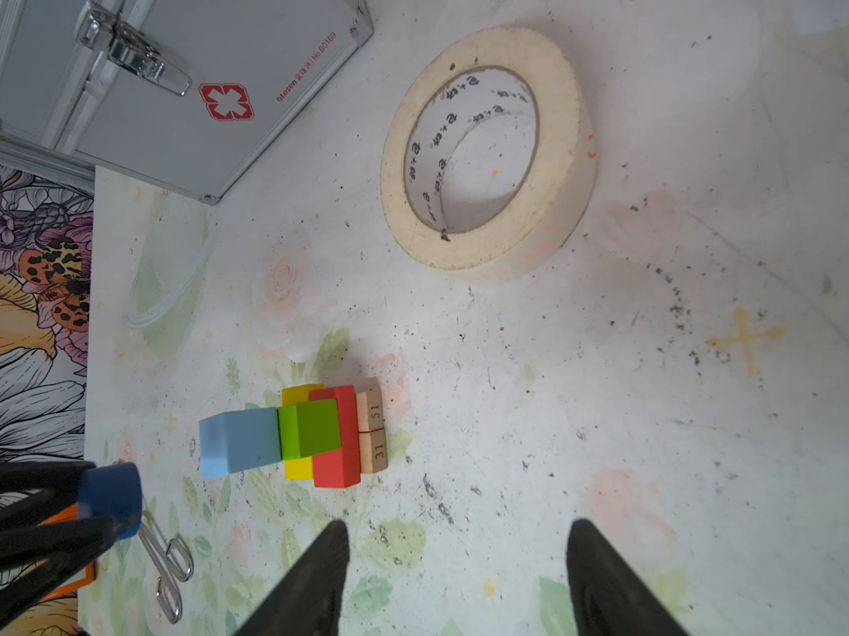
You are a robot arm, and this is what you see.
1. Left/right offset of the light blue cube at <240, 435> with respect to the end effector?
left 11.6 centimeters
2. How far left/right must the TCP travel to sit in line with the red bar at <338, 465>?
left 7.4 centimeters
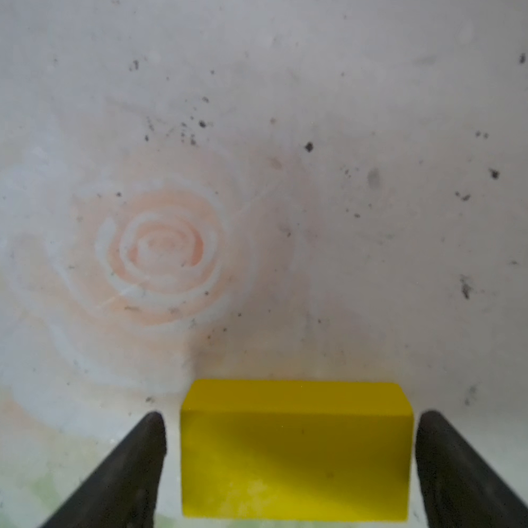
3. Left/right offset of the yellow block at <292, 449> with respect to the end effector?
right 0.1 centimeters
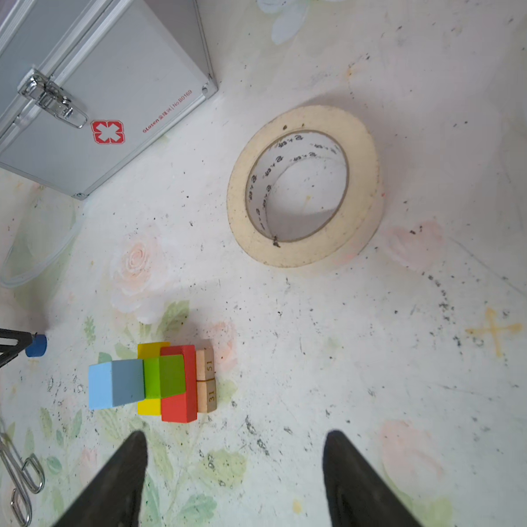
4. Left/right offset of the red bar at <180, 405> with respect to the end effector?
left 4.5 centimeters
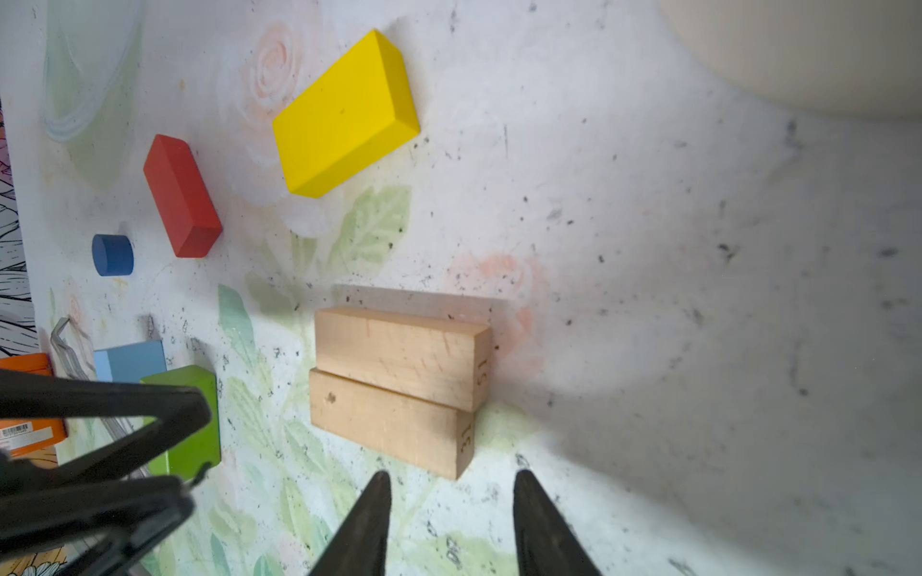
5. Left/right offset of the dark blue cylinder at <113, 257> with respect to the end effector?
left 25.5 centimeters
